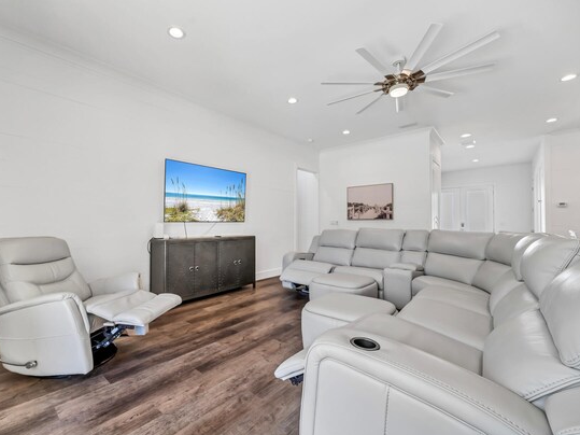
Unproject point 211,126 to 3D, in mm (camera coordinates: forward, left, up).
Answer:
(3991, 1264, 1437)

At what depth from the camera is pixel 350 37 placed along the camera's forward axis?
2508 mm

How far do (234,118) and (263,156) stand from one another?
0.88 m

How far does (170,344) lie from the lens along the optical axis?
218cm

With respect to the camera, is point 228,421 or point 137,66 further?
point 137,66

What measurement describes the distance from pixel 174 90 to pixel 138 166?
1175 millimetres

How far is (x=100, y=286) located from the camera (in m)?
2.26

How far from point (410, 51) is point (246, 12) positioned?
1.68m

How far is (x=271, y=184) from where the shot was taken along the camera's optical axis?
5059mm

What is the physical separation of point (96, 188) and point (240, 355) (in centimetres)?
240

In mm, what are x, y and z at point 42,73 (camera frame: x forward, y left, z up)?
(2380, 2481, 1436)

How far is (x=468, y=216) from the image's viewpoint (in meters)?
8.52

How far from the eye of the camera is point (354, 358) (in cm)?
88

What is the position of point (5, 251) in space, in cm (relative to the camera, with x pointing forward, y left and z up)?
(170, 208, -25)

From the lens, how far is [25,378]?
162cm

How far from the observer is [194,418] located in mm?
1368

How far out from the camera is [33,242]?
1.91 meters

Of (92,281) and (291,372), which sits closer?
(291,372)

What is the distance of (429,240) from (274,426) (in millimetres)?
2980

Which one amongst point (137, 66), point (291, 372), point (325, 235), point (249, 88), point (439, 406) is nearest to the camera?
point (439, 406)

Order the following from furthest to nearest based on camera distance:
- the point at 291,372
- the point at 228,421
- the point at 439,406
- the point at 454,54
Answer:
the point at 454,54, the point at 228,421, the point at 291,372, the point at 439,406

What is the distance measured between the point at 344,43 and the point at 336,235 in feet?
8.39

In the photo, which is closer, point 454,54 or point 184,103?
point 454,54
